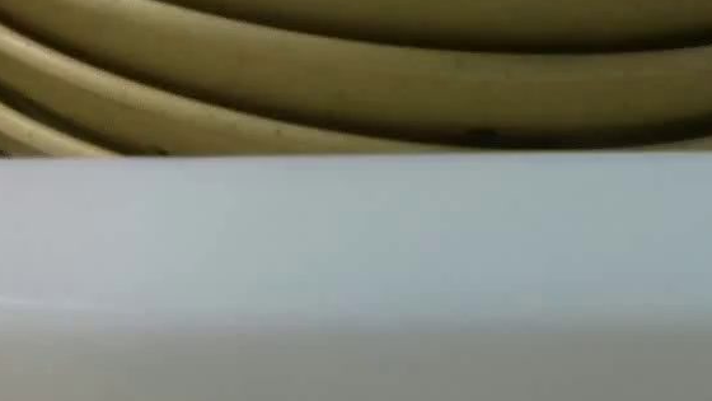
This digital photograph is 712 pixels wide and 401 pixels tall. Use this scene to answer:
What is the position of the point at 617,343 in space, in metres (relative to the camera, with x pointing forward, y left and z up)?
(0.128, -0.030, -0.016)

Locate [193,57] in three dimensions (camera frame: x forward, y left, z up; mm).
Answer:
(182, 24, 22)

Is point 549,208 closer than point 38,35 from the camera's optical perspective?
Yes

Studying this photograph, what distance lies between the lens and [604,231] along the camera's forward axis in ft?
0.44

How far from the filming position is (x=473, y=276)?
0.13 m

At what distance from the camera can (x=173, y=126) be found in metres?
0.19

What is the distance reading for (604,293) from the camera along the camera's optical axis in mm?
127

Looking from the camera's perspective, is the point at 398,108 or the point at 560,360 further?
the point at 398,108

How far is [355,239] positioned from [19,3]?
85 mm

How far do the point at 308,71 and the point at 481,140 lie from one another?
0.094 ft

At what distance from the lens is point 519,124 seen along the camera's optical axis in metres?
0.18

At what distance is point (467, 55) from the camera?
0.555ft

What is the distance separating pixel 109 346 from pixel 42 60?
71 millimetres

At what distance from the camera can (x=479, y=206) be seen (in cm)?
13.8

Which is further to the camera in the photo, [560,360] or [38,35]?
[38,35]

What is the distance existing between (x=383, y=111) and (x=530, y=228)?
5.0 cm

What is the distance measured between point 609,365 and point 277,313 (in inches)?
1.53

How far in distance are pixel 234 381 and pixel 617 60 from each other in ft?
0.24

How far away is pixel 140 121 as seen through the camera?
0.19m

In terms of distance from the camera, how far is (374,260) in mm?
134

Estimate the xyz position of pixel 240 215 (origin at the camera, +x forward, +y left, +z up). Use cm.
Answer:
(14.2, 1.4, -0.2)
